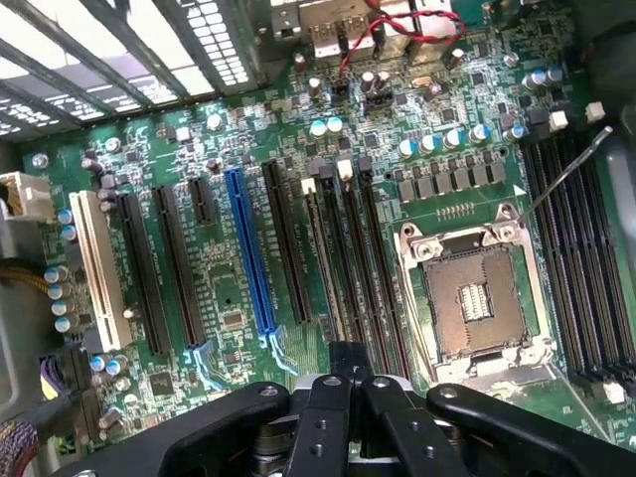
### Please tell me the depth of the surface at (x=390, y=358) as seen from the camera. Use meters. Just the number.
0.218

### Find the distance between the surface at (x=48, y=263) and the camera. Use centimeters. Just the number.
21.8

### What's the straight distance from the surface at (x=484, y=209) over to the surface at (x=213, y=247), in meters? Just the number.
0.154

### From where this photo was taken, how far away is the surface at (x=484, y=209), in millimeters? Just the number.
219

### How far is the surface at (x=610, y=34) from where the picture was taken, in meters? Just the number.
0.198

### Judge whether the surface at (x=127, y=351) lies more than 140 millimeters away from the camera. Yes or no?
yes

